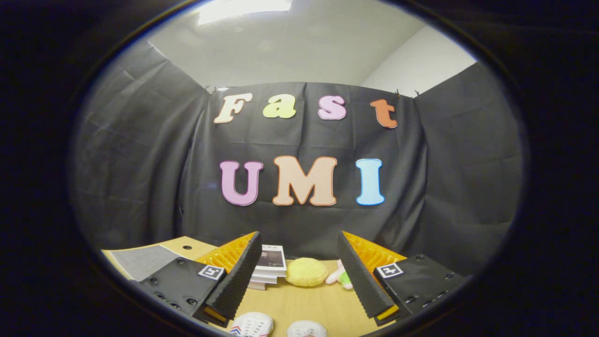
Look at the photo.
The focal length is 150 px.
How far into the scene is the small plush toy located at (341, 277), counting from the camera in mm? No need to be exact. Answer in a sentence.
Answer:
Its depth is about 426 millimeters.
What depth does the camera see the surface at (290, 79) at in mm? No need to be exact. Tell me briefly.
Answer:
About 2106 millimeters.
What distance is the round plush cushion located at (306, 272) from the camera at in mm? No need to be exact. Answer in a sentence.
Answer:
Its depth is about 436 millimeters.
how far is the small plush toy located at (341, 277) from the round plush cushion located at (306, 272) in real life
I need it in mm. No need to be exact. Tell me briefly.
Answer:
Around 134 millimeters.
